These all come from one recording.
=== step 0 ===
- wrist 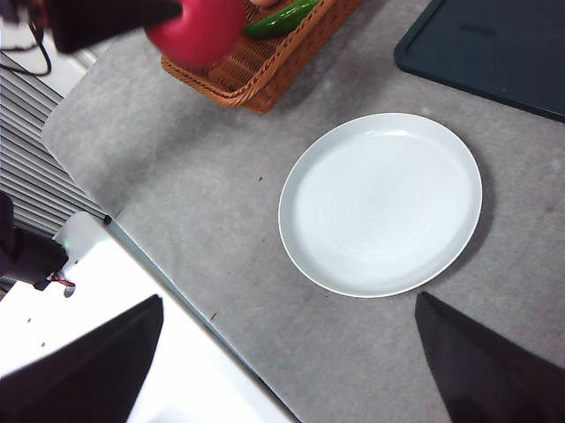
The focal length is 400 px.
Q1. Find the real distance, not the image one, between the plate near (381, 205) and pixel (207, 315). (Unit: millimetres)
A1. ~206 mm

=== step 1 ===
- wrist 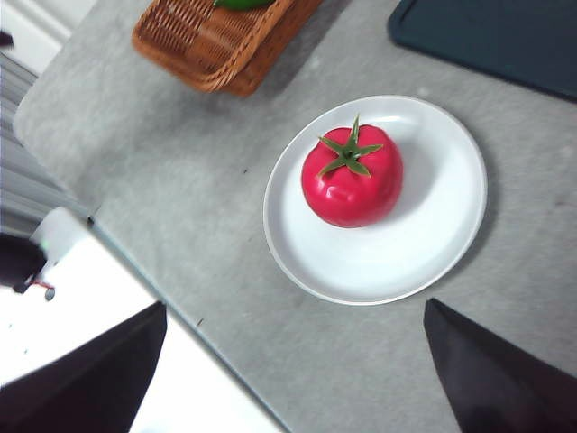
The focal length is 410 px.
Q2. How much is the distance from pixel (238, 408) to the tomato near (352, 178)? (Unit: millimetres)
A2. ~212 mm

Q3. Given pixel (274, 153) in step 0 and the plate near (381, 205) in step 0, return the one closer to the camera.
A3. the plate near (381, 205) in step 0

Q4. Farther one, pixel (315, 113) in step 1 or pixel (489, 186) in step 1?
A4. pixel (315, 113) in step 1

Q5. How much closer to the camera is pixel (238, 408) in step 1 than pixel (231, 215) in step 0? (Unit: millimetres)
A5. 111 mm

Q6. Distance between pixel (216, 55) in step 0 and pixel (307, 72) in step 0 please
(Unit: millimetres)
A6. ~206 mm

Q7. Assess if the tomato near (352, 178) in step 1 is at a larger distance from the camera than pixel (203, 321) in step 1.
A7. no

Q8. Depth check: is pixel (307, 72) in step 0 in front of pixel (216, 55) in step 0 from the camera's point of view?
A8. no

